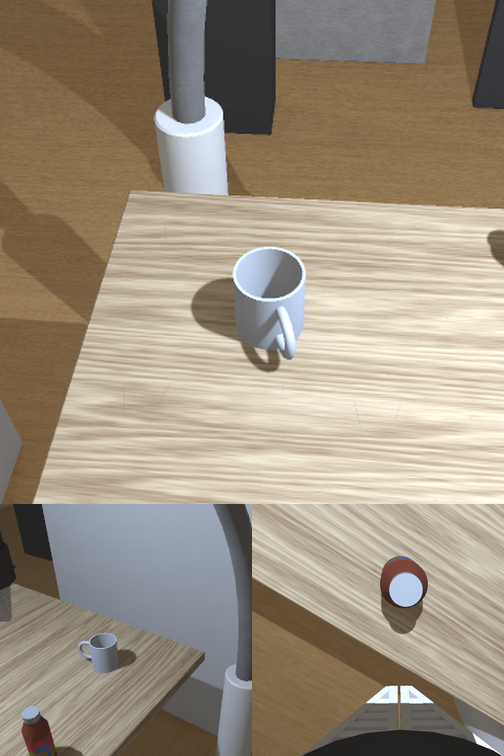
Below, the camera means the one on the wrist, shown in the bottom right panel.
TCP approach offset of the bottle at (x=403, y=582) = 0.196 metres
